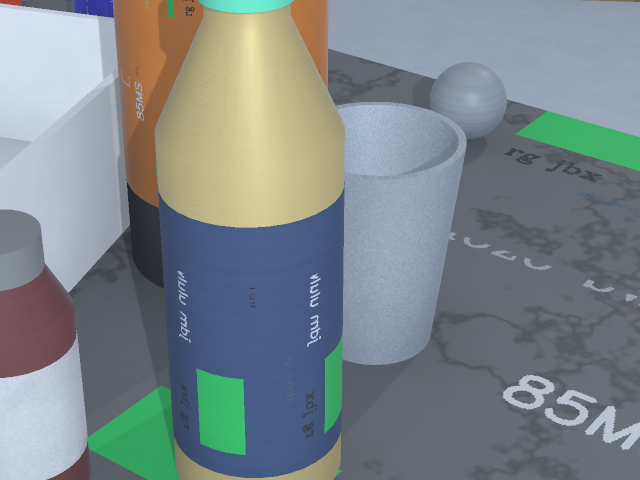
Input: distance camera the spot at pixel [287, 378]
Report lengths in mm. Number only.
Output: 451
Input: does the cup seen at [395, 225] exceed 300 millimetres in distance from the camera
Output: Yep.
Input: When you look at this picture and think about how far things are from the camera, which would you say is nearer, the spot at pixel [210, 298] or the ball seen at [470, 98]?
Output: spot at pixel [210, 298]
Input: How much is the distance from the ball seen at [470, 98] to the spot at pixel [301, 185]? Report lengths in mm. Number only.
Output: 300
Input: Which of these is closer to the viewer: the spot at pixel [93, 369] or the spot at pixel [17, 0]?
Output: spot at pixel [93, 369]
